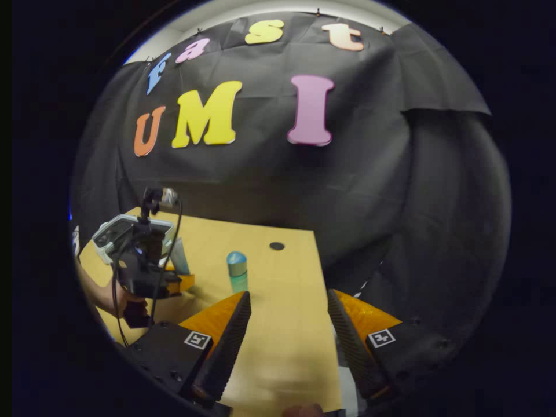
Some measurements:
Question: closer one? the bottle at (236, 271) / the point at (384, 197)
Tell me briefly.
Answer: Should be the bottle at (236, 271).

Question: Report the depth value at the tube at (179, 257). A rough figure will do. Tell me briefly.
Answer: 36cm, roughly.

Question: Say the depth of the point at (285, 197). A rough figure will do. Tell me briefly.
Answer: Approximately 82cm.

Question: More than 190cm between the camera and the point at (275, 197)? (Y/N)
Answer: N.

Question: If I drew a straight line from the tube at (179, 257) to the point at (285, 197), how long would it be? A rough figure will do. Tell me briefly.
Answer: Roughly 55cm.

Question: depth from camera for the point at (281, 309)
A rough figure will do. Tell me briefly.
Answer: The camera is 39cm from the point at (281, 309).

